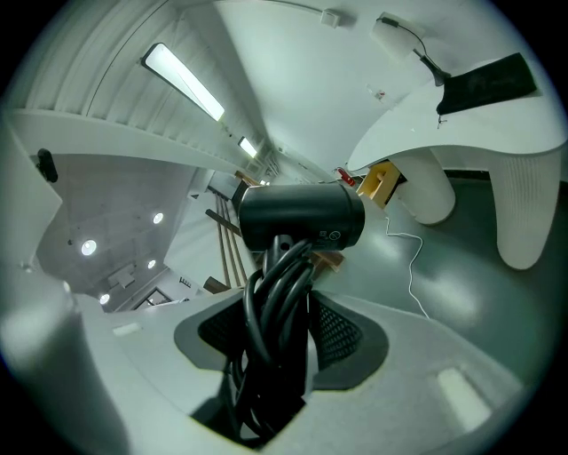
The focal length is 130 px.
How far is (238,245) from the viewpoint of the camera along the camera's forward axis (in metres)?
3.08

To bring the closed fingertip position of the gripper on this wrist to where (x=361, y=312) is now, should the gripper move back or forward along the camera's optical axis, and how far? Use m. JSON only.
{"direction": "back", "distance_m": 0.046}

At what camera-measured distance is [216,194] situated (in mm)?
5125

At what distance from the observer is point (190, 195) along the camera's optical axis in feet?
16.78

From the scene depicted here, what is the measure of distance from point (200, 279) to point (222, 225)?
6.292 feet

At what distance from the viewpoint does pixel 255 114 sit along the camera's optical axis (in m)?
2.15

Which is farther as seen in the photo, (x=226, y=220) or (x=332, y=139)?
(x=226, y=220)

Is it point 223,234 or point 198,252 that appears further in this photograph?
point 223,234

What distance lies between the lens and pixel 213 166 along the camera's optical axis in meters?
2.23

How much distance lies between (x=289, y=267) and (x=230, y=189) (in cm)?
560.8

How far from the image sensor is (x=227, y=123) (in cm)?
200.7

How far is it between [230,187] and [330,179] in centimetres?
380.4

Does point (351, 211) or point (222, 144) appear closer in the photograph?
point (351, 211)

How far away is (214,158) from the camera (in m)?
2.11

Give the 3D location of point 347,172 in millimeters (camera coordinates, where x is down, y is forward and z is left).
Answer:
(-953, 2259, -1228)

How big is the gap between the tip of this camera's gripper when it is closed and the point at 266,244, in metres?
0.04

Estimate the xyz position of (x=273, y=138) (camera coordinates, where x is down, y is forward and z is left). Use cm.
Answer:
(-210.2, 295.6, 18.4)

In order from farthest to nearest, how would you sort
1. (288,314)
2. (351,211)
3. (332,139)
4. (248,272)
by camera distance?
1. (248,272)
2. (332,139)
3. (351,211)
4. (288,314)

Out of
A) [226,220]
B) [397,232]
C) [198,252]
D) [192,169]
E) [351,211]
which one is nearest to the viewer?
[351,211]

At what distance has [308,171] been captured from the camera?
4.00m

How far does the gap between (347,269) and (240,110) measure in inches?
122.49

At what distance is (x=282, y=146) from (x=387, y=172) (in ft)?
10.36

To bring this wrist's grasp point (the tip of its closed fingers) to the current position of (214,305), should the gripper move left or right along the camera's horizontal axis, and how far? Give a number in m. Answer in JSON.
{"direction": "left", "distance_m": 0.034}

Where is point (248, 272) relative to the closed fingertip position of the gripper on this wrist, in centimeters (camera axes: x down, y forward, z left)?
(89.6, 240.7, 63.0)

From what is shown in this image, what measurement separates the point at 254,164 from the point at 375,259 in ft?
13.75

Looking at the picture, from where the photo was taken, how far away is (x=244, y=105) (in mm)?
1959

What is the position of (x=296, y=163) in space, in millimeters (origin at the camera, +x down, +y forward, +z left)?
(-1899, 4011, -490)
